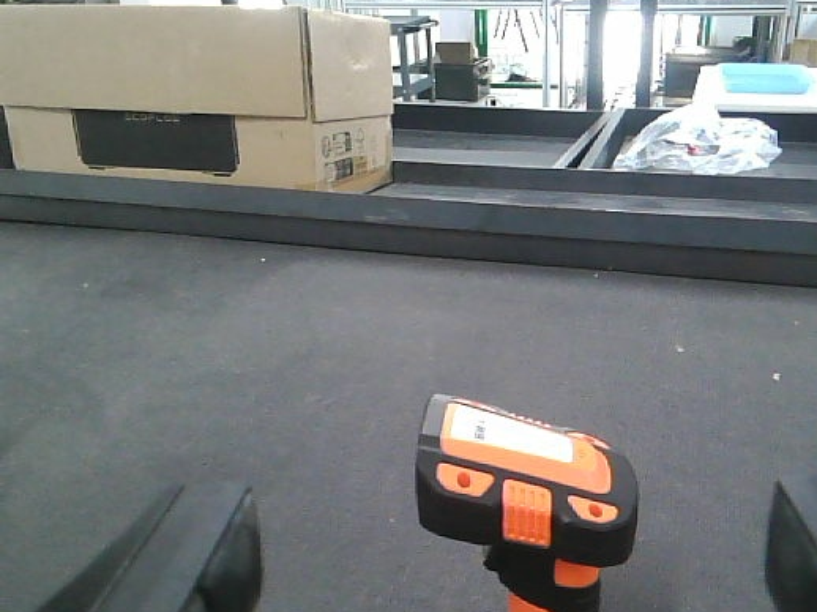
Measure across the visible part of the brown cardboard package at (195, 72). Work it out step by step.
True size ~ 22.5 cm
Endpoints: (195, 181), (196, 7)
Size in pixels = sqrt((196 - 195)**2 + (181 - 7)**2) = 174 px
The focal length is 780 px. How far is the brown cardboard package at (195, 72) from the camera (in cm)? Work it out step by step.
Distance from the camera = focal length * true size / size in pixels = 780 * 22.5 / 174 = 100.9 cm
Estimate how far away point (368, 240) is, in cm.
102.9
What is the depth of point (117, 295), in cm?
93.6
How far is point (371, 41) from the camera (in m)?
1.146
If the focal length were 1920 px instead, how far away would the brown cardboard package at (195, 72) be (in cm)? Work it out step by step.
Distance from the camera = focal length * true size / size in pixels = 1920 * 22.5 / 174 = 248.3 cm
